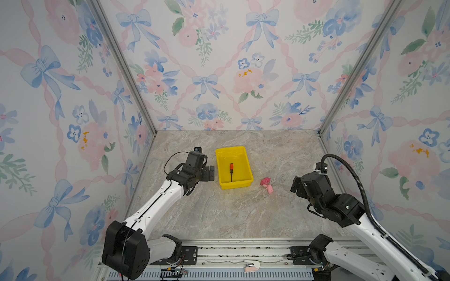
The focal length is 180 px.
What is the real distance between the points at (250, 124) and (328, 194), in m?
0.779
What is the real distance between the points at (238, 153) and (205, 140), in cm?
25.2
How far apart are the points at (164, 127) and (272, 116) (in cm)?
76.0
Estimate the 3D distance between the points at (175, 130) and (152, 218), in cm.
85.9
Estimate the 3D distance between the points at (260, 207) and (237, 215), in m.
0.125
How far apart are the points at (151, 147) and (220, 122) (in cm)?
50.1
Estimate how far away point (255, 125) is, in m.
1.235
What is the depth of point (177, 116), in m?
1.164
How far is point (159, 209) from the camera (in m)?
0.475
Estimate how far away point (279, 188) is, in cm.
96.3
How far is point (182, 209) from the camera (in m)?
0.888
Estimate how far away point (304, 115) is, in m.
1.154
